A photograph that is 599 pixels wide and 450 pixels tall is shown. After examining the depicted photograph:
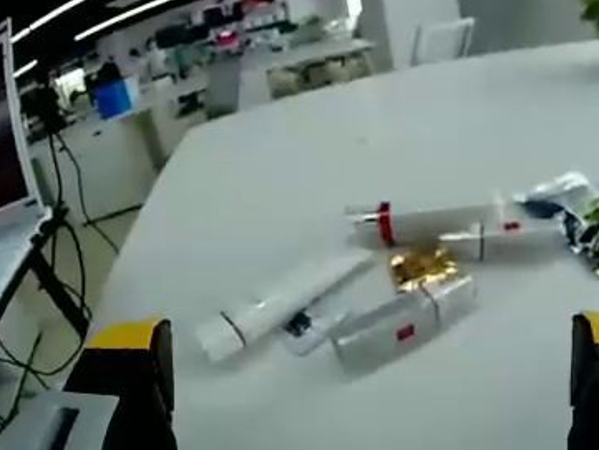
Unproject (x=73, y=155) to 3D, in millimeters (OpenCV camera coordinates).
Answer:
(-1830, -459, 2347)

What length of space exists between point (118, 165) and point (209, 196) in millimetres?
2255

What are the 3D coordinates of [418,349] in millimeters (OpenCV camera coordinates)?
(88, 99, 249)

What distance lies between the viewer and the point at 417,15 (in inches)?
90.01

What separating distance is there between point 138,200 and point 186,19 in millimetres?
3722

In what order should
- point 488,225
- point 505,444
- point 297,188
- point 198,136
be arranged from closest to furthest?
point 505,444, point 488,225, point 297,188, point 198,136

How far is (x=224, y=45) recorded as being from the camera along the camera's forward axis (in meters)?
4.545

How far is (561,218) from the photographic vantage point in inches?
11.61

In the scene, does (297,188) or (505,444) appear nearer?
(505,444)

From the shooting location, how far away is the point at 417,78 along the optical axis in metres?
0.948

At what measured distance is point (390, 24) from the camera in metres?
2.314

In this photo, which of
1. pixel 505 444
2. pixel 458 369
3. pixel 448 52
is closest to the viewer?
pixel 505 444

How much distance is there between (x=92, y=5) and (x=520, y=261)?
243.92 inches

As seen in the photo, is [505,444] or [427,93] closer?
[505,444]

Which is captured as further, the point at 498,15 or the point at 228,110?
the point at 498,15

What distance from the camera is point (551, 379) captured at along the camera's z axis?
0.181 metres

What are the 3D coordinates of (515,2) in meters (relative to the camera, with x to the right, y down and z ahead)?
(1.740, -1.808, 2.055)

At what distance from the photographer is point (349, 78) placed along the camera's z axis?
3667 mm

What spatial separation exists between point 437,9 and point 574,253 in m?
2.787

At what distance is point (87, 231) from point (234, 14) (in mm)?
3516

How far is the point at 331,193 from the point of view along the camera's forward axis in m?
0.492

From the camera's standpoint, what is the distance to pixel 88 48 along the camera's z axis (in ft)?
14.980

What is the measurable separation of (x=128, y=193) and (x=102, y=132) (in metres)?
0.522
